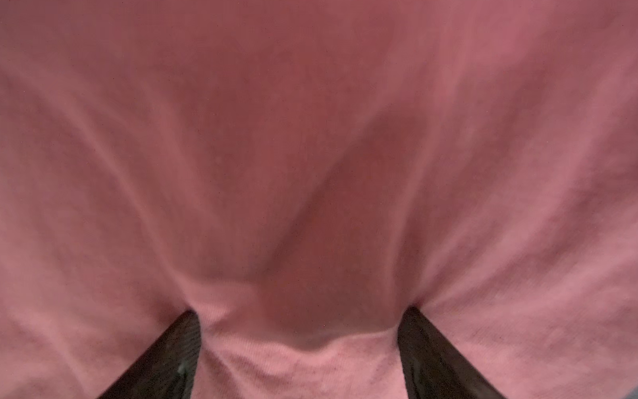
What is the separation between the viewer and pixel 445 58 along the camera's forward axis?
0.070 meters

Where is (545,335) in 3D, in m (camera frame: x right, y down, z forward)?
(0.077, 0.043, 0.101)

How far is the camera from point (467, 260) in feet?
0.281

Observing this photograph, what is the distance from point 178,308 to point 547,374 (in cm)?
13.1

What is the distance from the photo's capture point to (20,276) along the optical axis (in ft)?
0.250

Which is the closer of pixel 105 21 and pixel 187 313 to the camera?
pixel 105 21

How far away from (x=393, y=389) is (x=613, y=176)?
0.094 m

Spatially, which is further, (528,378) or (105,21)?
(528,378)

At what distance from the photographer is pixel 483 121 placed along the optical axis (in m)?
0.075

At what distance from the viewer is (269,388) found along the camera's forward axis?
0.323ft

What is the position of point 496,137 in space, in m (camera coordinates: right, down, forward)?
(0.048, -0.016, 0.076)

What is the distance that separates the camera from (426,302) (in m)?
0.091

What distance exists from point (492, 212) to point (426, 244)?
20 millimetres

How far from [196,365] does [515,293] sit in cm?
10.9

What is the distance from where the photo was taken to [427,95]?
0.073 metres

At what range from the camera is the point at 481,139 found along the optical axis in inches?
2.99

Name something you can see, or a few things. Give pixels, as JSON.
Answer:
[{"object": "red cloth", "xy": [290, 115]}]
